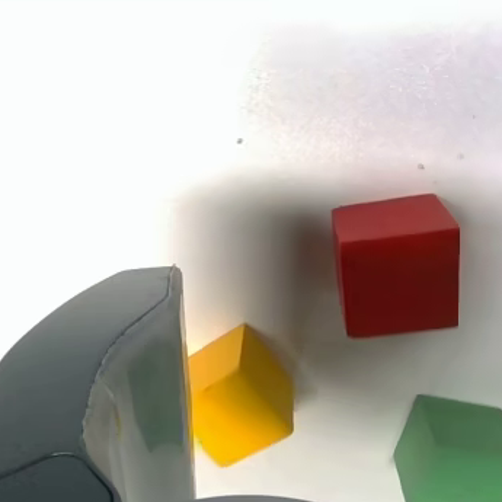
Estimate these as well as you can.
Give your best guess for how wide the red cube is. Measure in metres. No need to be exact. 0.04 meters.
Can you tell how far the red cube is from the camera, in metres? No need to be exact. 0.20 meters.
